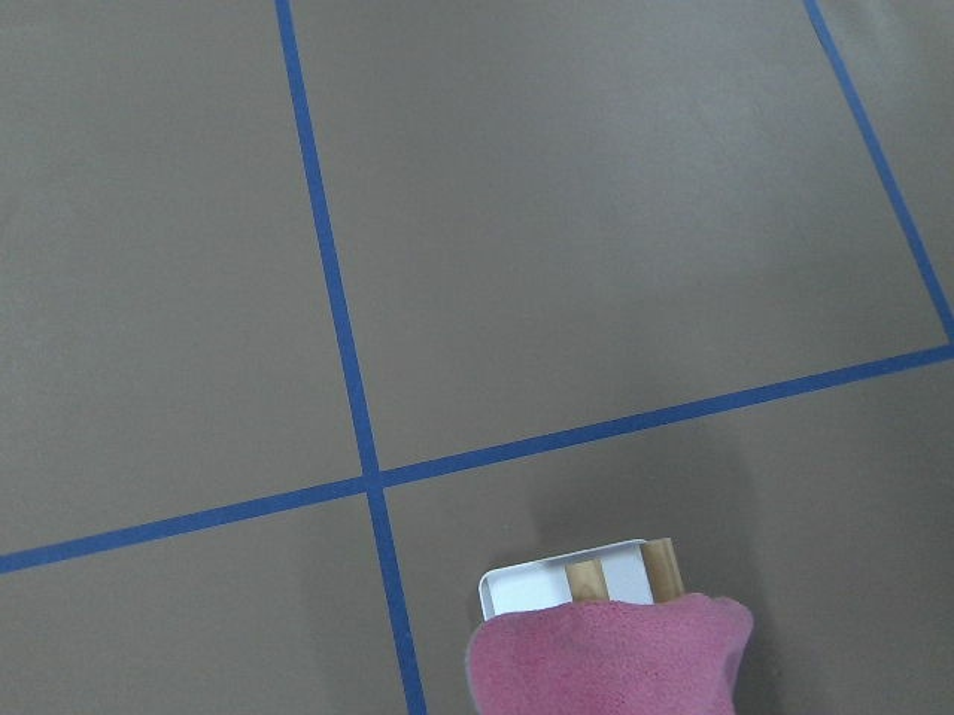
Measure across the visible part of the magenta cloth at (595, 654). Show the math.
Real size ≈ 12.2 cm
Opposite edges: (468, 654), (741, 654)
Size in the image = 741 − 468 = 273 px
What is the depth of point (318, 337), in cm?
44.2
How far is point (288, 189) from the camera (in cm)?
47.0
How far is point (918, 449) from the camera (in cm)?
44.4
